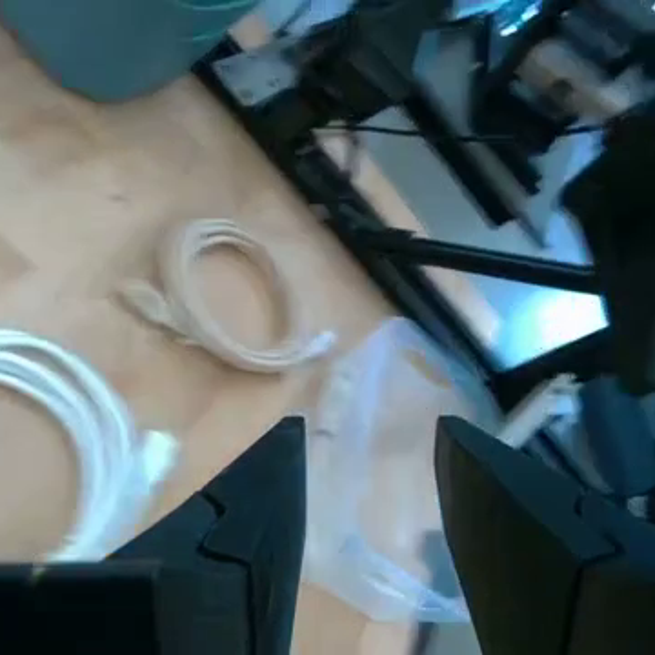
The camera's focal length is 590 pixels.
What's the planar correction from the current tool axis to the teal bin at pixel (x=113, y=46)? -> left: 0.151 metres, up: 0.104 metres
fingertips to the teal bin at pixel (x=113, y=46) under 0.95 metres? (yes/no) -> yes
